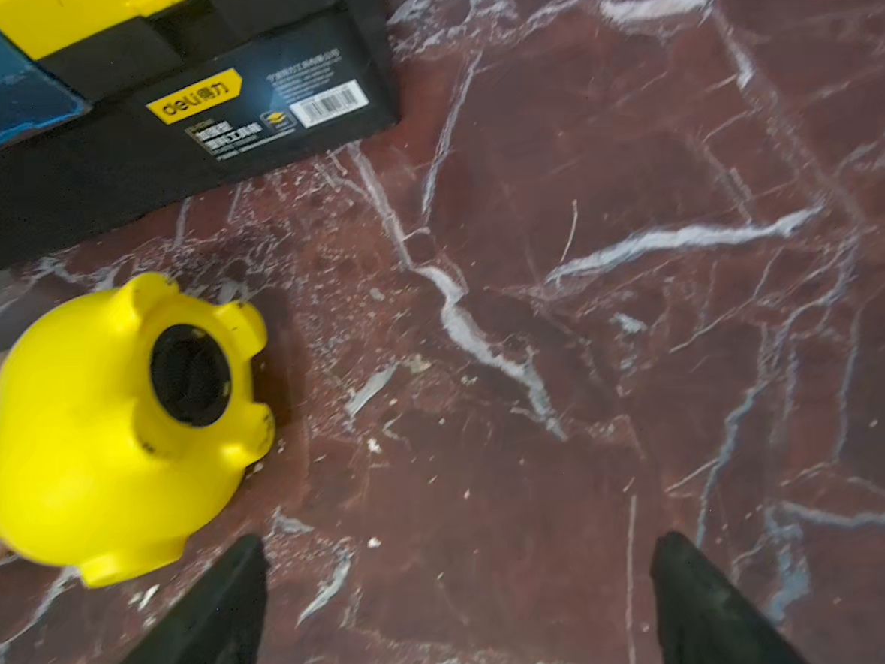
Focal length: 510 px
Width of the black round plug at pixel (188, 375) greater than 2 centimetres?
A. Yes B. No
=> A
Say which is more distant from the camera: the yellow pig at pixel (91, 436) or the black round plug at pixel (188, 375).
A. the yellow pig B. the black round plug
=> B
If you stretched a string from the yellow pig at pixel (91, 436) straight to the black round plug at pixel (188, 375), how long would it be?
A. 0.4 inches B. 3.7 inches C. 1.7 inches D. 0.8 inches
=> C
